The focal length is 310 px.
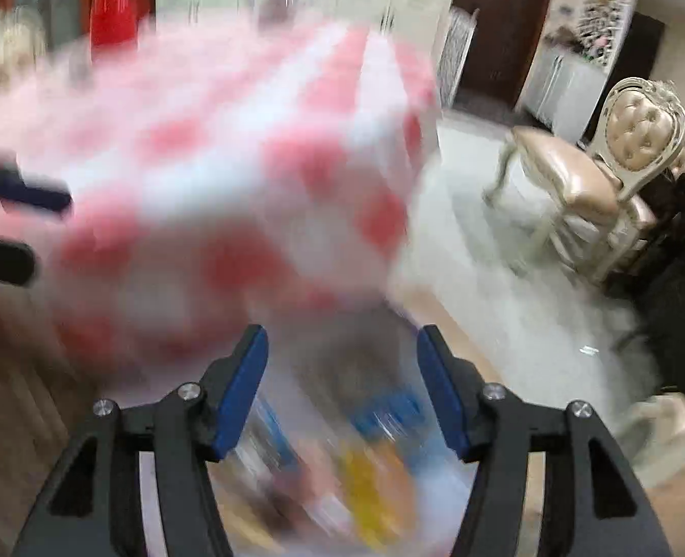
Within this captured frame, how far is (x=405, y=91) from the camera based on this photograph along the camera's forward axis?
12.96 inches

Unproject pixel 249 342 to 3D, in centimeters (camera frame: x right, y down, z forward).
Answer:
(-3.3, 2.3, 10.6)

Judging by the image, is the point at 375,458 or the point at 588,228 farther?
the point at 588,228

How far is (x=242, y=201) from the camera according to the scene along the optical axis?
0.188 m

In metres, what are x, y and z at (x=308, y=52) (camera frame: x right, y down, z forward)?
(-0.055, -0.362, 0.409)

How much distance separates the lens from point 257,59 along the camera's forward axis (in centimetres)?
36.2

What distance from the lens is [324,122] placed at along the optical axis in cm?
24.4

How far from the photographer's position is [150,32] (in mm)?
590

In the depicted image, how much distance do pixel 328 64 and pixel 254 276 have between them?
334 mm

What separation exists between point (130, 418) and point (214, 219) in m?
0.143

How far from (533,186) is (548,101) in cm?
133.2

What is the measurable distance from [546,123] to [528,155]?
1844 millimetres

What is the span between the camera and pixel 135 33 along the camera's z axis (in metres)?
0.464

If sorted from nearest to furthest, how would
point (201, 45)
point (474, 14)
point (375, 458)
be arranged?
1. point (375, 458)
2. point (201, 45)
3. point (474, 14)

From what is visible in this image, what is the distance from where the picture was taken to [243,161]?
0.644ft

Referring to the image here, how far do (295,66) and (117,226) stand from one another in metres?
0.330

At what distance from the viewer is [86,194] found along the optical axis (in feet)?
0.525

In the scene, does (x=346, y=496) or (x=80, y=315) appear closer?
(x=80, y=315)

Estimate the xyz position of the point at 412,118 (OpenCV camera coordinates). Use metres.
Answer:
(0.076, -0.170, 0.300)

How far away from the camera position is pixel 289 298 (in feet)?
0.877

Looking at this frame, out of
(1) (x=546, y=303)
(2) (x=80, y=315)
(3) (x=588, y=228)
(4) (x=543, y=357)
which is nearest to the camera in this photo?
(2) (x=80, y=315)

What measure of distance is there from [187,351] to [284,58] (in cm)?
40.8

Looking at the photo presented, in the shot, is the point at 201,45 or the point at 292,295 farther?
the point at 201,45
